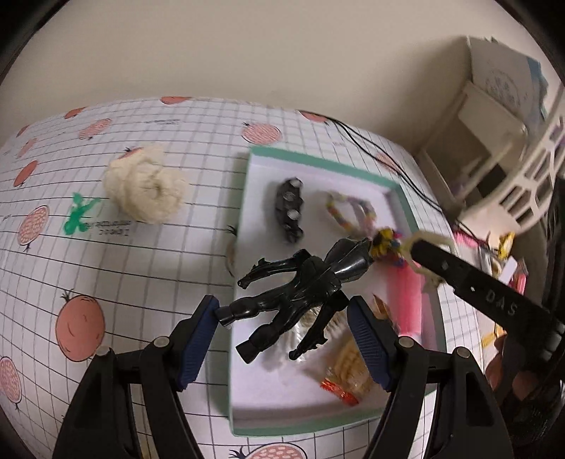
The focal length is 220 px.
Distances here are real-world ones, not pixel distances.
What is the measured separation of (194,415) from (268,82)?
0.534 m

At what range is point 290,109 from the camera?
15.18 inches

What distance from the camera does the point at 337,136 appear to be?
14.82 inches

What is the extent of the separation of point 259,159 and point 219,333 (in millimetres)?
207

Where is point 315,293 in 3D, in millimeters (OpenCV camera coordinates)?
(18, 26, 109)

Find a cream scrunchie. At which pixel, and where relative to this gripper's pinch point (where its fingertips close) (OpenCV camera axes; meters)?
(147, 189), offset (-0.138, -0.091, 0.058)

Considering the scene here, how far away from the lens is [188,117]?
0.301 m

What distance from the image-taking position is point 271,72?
34.6 centimetres

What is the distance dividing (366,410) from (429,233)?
0.177 meters

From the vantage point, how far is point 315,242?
0.230 meters

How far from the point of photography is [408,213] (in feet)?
0.893

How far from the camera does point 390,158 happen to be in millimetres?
384

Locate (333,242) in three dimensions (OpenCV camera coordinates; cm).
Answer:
(5.8, -0.1, 23.6)

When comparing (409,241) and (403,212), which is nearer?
(409,241)

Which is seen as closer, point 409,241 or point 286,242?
point 409,241

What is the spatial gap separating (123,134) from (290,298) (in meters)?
0.361

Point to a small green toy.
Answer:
(79, 214)

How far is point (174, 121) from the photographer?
0.950ft
